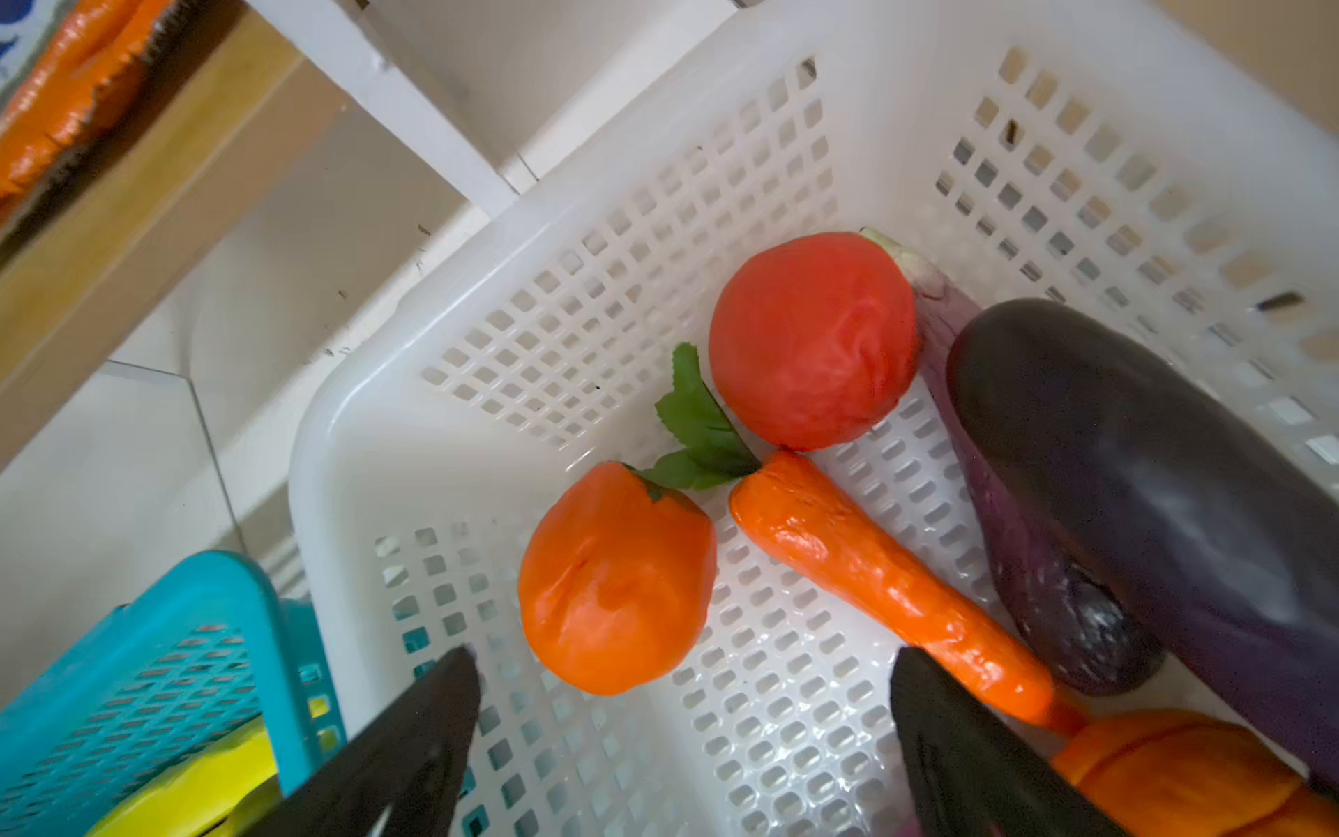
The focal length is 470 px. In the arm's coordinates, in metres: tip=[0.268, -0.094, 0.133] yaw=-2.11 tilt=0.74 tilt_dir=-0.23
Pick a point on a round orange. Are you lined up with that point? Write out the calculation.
Round orange: pixel (616, 579)
Going straight down, the gripper lands at: (754, 592)
Offset right in the image ≈ -0.034 m
Offset up in the image ≈ 0.011 m
Image right, in the arm's axes = (cos(yaw), sin(yaw)) = (cos(-2.11), sin(-2.11)) = (-0.513, -0.858)
Image up, in the arm's axes = (-sin(yaw), cos(yaw)) = (0.858, -0.513)
Move = offset right * image right + offset up * image up = -0.034 * (-0.513, -0.858) + 0.011 * (0.858, -0.513) = (0.027, 0.024) m
New position = tip + move = (0.268, -0.094) + (0.027, 0.024) = (0.295, -0.070) m
Distance to move = sqrt(0.027^2 + 0.024^2) = 0.036 m
Lined up (within 0.02 m)? 0.036 >= 0.02, so no
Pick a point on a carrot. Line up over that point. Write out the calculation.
Carrot: pixel (884, 579)
Going straight down, the gripper lands at: (754, 592)
Offset right in the image ≈ 0.050 m
Offset up in the image ≈ 0.009 m
Image right, in the arm's axes = (cos(yaw), sin(yaw)) = (cos(-2.11), sin(-2.11)) = (-0.513, -0.858)
Image up, in the arm's axes = (-sin(yaw), cos(yaw)) = (0.858, -0.513)
Move = offset right * image right + offset up * image up = 0.050 * (-0.513, -0.858) + 0.009 * (0.858, -0.513) = (-0.018, -0.048) m
New position = tip + move = (0.268, -0.094) + (-0.018, -0.048) = (0.250, -0.142) m
Distance to move = sqrt((-0.018)^2 + (-0.048)^2) = 0.051 m
Lined up already (within 0.02 m)? 0.051 >= 0.02, so no
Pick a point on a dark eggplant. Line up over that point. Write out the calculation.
Dark eggplant: pixel (1160, 471)
Going straight down, the gripper lands at: (754, 592)
Offset right in the image ≈ 0.103 m
Offset up in the image ≈ 0.037 m
Image right, in the arm's axes = (cos(yaw), sin(yaw)) = (cos(-2.11), sin(-2.11)) = (-0.513, -0.858)
Image up, in the arm's axes = (-sin(yaw), cos(yaw)) = (0.858, -0.513)
Move = offset right * image right + offset up * image up = 0.103 * (-0.513, -0.858) + 0.037 * (0.858, -0.513) = (-0.021, -0.107) m
New position = tip + move = (0.268, -0.094) + (-0.021, -0.107) = (0.247, -0.201) m
Distance to move = sqrt((-0.021)^2 + (-0.107)^2) = 0.109 m
Lined up already (within 0.02 m)? 0.109 >= 0.02, so no
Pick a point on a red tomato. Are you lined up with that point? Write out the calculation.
Red tomato: pixel (811, 340)
Going straight down, the gripper lands at: (754, 592)
Offset right in the image ≈ 0.030 m
Offset up in the image ≈ 0.080 m
Image right, in the arm's axes = (cos(yaw), sin(yaw)) = (cos(-2.11), sin(-2.11)) = (-0.513, -0.858)
Image up, in the arm's axes = (-sin(yaw), cos(yaw)) = (0.858, -0.513)
Move = offset right * image right + offset up * image up = 0.030 * (-0.513, -0.858) + 0.080 * (0.858, -0.513) = (0.053, -0.067) m
New position = tip + move = (0.268, -0.094) + (0.053, -0.067) = (0.321, -0.161) m
Distance to move = sqrt(0.053^2 + (-0.067)^2) = 0.085 m
Lined up (within 0.02 m)? 0.085 >= 0.02, so no
